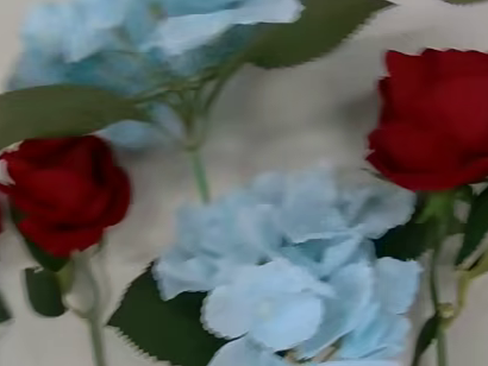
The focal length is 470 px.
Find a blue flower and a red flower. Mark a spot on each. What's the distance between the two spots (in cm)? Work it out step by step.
Blue flower: pixel (308, 320), depth ≈ 21.6 cm
Red flower: pixel (432, 119), depth ≈ 21.3 cm
Offset across the image ≈ 10.8 cm
Depth offset = 21.6 - 21.3 = 0.3 cm
Total distance = √(offset across the image² + depth offset²) = √(10.8² + 0.3²) = 10.8 cm
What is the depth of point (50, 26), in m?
0.243
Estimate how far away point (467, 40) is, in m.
0.250
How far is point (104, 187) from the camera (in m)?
0.310
